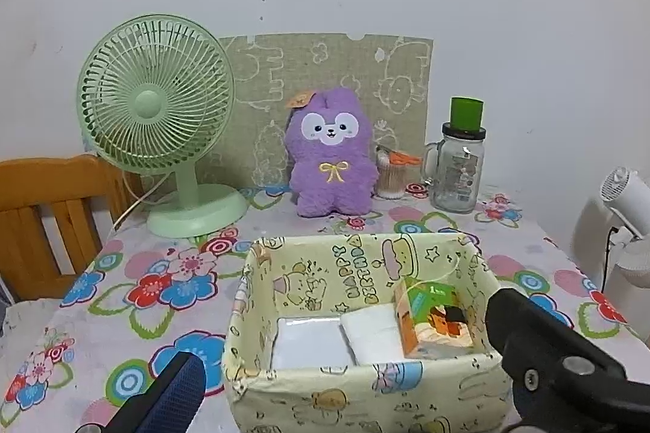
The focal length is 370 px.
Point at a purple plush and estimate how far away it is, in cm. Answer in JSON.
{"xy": [328, 134], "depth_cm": 55.7}
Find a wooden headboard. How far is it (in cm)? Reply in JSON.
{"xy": [56, 183], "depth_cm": 56.8}
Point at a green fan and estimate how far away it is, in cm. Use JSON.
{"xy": [154, 101], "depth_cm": 36.8}
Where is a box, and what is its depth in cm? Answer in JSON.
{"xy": [432, 322], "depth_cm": 28.6}
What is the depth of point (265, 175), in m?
0.676
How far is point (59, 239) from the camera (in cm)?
64.9
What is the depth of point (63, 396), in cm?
25.2
